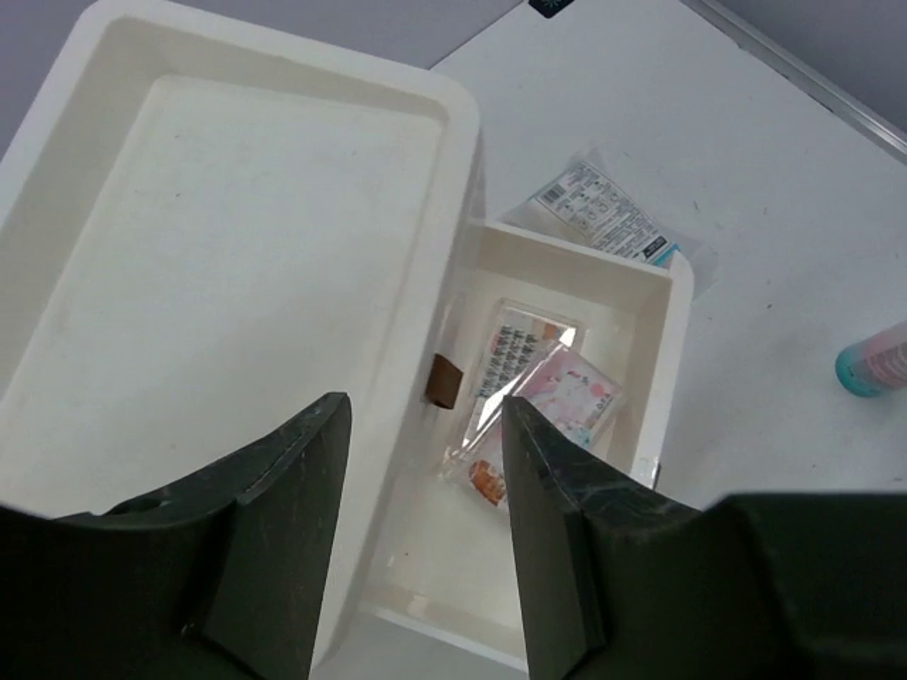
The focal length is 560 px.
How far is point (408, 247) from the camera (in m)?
0.247
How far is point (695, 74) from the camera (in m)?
0.543
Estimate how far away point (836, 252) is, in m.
0.480
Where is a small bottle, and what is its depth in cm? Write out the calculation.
Location: (870, 367)
Edges: (867, 339), (890, 390)
Apparent size = √((890 - 867)² + (390 - 339)²) = 56 px
Real size ≈ 4.1 cm
Distance = focal length × real size / apparent size = 560 × 4.1 / 56 = 41.0 cm
